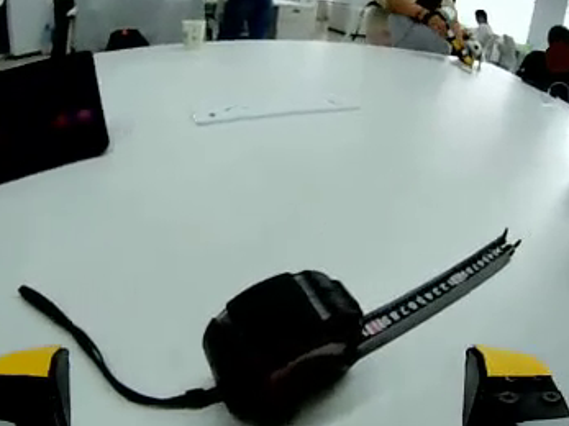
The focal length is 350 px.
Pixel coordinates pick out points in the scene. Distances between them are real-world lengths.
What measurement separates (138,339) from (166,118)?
0.374m

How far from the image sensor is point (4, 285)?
0.221 m

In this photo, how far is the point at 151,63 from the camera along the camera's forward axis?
2.446ft

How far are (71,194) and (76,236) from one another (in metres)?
0.074

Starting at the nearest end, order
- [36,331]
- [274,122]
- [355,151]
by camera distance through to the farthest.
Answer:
[36,331] < [355,151] < [274,122]

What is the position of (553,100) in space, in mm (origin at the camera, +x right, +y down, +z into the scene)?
(1225, -485, 1171)

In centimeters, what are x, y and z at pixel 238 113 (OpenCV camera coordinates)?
(-7.2, -15.6, 53.0)

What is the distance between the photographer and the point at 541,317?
10.23 inches

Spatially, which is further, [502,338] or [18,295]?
[502,338]

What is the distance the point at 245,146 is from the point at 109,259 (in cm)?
24.1

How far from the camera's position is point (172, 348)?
21.7 centimetres

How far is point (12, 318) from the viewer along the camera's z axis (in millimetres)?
201

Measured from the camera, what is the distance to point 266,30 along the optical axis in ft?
8.667

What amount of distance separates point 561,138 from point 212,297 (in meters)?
0.982

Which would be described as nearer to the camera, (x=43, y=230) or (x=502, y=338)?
(x=502, y=338)

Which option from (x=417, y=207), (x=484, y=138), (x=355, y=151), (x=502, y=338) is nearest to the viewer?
(x=502, y=338)

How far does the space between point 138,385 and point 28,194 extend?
0.270 meters

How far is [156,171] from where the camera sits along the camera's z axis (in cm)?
38.1

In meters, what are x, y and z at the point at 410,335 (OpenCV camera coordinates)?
(0.097, 0.095, 0.245)

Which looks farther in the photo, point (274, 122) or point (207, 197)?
point (274, 122)

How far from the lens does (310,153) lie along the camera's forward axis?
455 millimetres

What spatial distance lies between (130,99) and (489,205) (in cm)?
59.6

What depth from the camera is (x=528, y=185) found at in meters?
0.467
